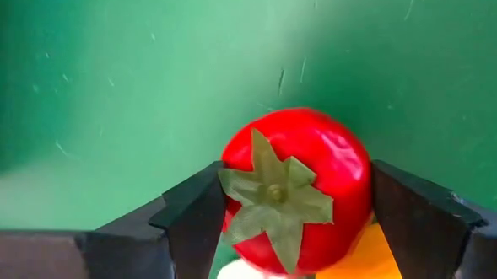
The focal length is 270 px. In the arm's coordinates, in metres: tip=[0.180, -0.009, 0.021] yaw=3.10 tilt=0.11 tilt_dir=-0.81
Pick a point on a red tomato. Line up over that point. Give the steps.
Red tomato: pixel (294, 185)
Going straight down, the gripper lands at: (297, 177)
Gap right in the picture ~ 0.000 m
Gap up in the picture ~ 0.006 m (as if seen from straight overhead; perspective puts the point's pixel below the landing spot)
Picture right, in the arm's axes = (cos(yaw), sin(yaw)) = (cos(3.10), sin(3.10)) = (-0.999, 0.042)
Picture up, in the arm's axes = (-sin(yaw), cos(yaw)) = (-0.042, -0.999)
Move = gap right * picture right + gap up * picture up = 0.000 * (-0.999, 0.042) + 0.006 * (-0.042, -0.999) = (0.000, -0.006) m
Goal = tip + move = (0.180, -0.009) + (0.000, -0.006) = (0.180, -0.015) m
Length of the move = sqrt(0.000**2 + (-0.006)**2) = 0.006 m
Lined up before the move (within 0.02 m)? 0.006 < 0.02, so yes
